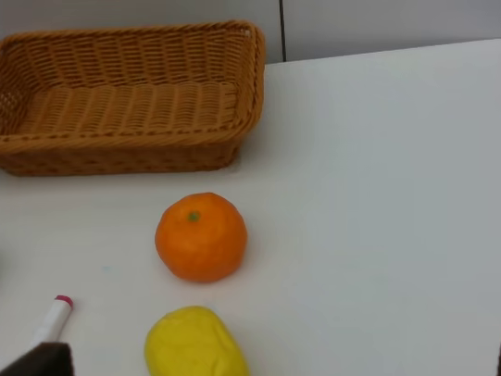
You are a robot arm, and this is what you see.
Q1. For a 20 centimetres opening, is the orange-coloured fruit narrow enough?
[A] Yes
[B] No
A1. [A]

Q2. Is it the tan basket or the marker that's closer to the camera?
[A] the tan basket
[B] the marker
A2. [B]

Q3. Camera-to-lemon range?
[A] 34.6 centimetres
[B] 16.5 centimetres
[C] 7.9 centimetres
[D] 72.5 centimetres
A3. [A]

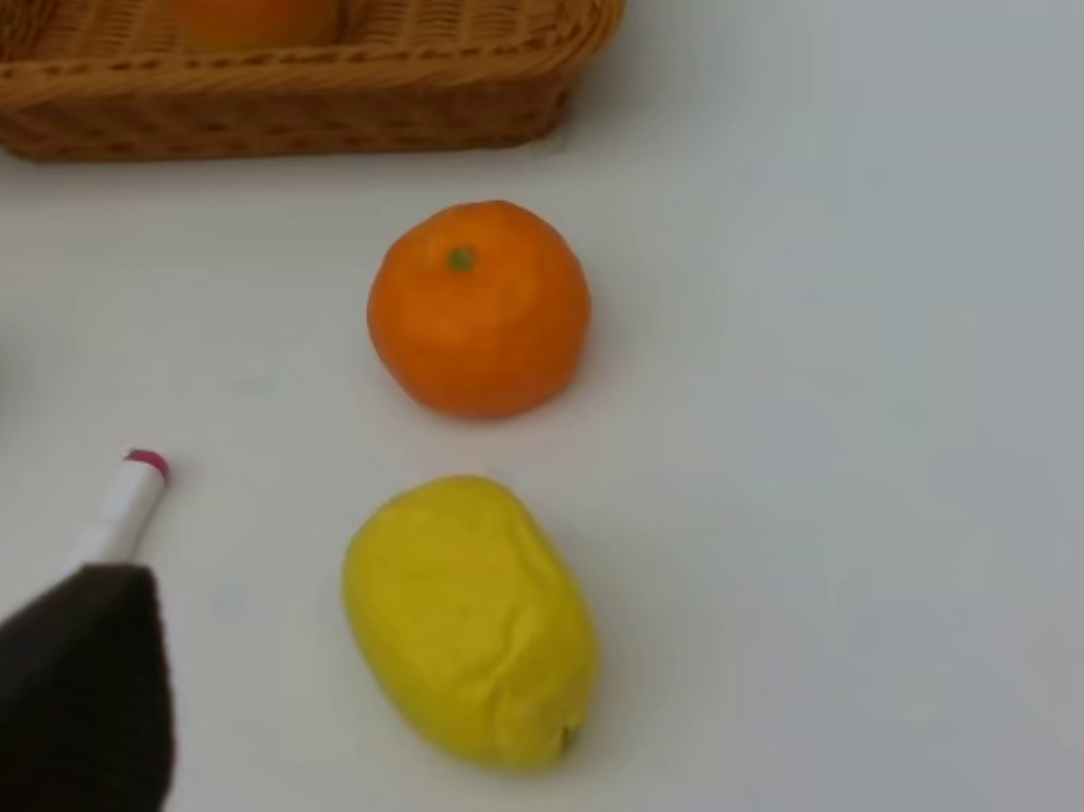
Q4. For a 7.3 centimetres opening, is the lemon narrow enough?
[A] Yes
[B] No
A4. [A]

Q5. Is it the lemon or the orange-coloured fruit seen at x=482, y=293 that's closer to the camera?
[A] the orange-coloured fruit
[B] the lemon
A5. [B]

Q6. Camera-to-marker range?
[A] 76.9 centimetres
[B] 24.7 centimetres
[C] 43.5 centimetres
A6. [C]

